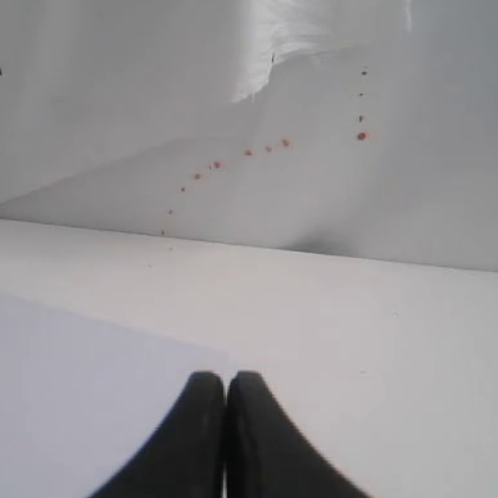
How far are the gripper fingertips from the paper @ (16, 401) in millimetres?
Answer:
The paper @ (16, 401) is 380 mm away.
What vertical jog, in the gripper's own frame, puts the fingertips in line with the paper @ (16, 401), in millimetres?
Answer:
Move 177 mm down.
